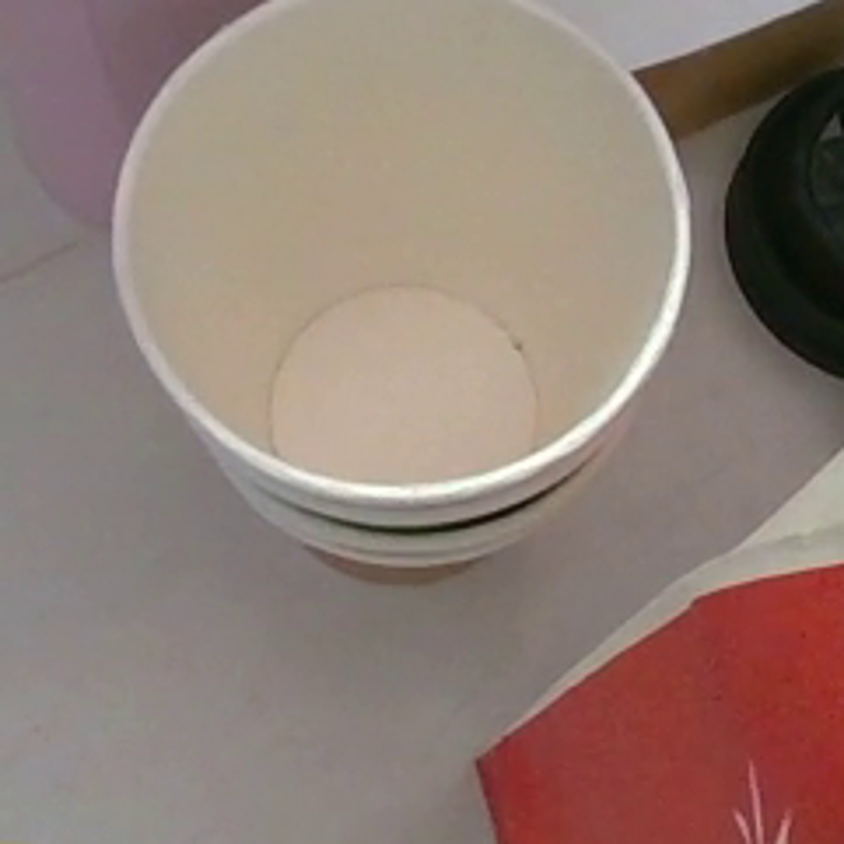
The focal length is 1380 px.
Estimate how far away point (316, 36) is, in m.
0.23
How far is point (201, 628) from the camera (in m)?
0.34
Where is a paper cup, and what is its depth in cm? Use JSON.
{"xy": [400, 246], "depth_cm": 29.8}
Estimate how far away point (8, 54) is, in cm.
30.1
